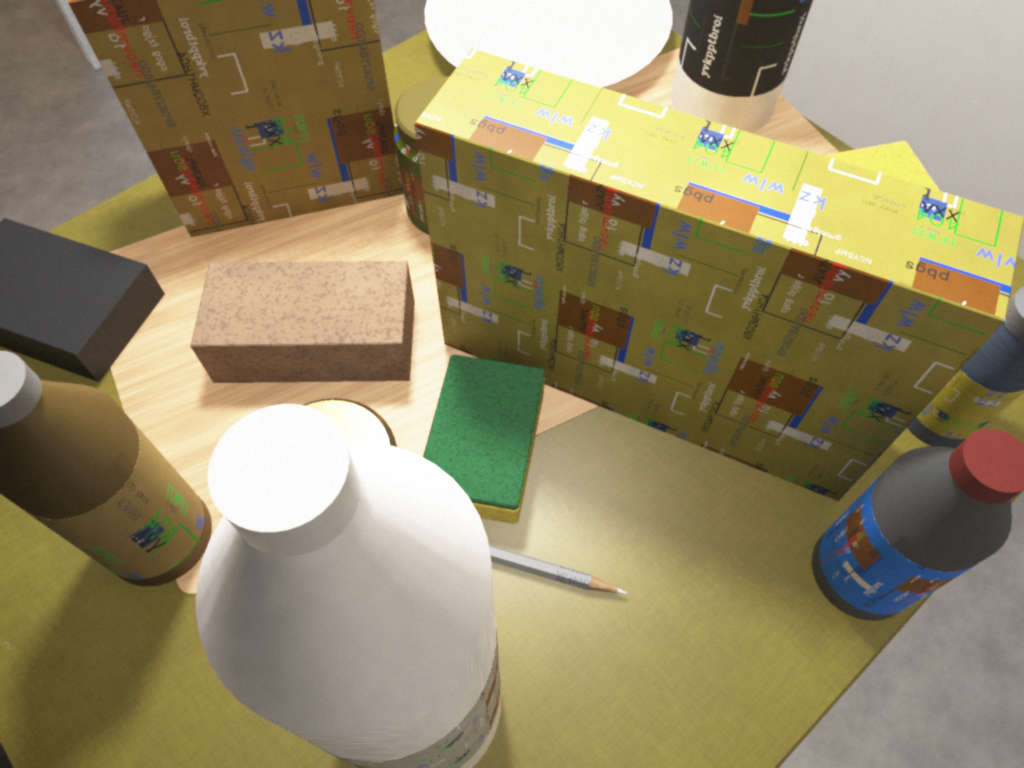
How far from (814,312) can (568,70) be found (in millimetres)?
414

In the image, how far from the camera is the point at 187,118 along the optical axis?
0.519m

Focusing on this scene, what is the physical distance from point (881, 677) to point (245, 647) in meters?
1.166

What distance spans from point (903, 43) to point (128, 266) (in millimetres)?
884

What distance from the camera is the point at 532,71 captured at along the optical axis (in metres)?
0.406

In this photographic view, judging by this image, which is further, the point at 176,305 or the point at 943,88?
the point at 943,88

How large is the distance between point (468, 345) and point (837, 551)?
0.856 feet

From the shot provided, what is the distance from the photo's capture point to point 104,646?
0.455m

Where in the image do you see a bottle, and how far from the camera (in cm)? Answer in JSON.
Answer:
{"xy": [96, 478], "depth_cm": 36.6}

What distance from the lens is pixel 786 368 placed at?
1.360 feet

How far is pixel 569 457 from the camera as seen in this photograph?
0.515m

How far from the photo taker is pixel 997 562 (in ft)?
4.033

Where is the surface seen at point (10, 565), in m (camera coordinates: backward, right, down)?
(-0.479, -0.301, 0.109)

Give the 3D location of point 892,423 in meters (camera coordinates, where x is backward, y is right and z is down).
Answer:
(-0.413, 0.197, 0.020)

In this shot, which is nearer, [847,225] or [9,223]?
[847,225]

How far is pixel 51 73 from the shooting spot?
71.01 inches

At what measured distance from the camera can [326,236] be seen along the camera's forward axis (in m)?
0.607
